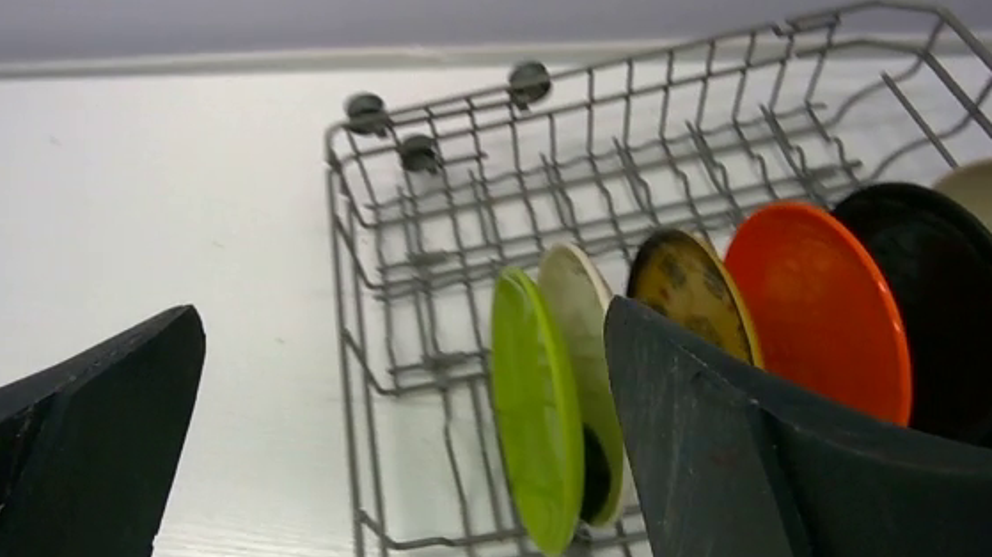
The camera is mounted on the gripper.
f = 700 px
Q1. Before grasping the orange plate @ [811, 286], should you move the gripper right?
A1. yes

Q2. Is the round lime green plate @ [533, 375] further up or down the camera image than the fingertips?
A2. In the camera image, the round lime green plate @ [533, 375] appears further down.

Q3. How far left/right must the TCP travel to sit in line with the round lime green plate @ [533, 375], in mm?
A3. Around 61 mm to the right.

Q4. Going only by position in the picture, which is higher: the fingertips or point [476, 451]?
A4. In the picture, the fingertips appear higher than point [476, 451].

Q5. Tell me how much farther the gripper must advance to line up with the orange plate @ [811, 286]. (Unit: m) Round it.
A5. 0.12 m forward.

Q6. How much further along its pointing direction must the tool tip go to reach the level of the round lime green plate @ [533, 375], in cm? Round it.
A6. 10 cm from the fingertips.

